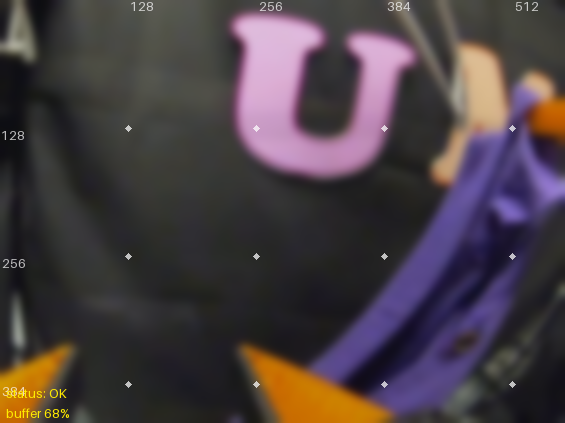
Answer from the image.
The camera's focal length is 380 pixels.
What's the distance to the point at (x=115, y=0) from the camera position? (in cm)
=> 45.4
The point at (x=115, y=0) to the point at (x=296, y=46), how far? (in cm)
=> 30.8
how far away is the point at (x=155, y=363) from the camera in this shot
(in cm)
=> 63.7
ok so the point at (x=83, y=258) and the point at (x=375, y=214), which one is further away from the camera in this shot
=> point at (x=375, y=214)
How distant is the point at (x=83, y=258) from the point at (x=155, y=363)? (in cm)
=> 28.5
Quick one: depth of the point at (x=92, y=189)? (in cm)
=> 51.5
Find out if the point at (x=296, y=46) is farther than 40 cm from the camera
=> Yes
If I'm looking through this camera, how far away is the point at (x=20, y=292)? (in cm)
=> 53.8
